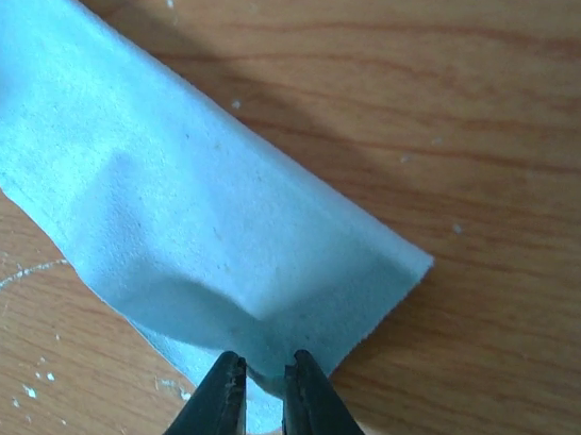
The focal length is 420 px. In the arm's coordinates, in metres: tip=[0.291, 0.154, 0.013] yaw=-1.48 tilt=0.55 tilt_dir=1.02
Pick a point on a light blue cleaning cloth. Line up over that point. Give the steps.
Light blue cleaning cloth: at (221, 248)
Spot straight below the gripper: (269, 361)
Gap right in the image ~ -0.012 m
Gap up in the image ~ 0.026 m
Image right, in the arm's axes = (cos(yaw), sin(yaw)) = (cos(-1.48), sin(-1.48)) = (0.091, -0.996)
Image up, in the arm's axes = (-sin(yaw), cos(yaw)) = (0.996, 0.091)
Move = gap right * image right + gap up * image up = -0.012 * (0.091, -0.996) + 0.026 * (0.996, 0.091) = (0.025, 0.014) m
New position = tip + move = (0.291, 0.154) + (0.025, 0.014) = (0.316, 0.168) m
Length of the move = sqrt(0.025**2 + 0.014**2) = 0.029 m
Lined up before moving (within 0.02 m)? 0.029 >= 0.02, so no
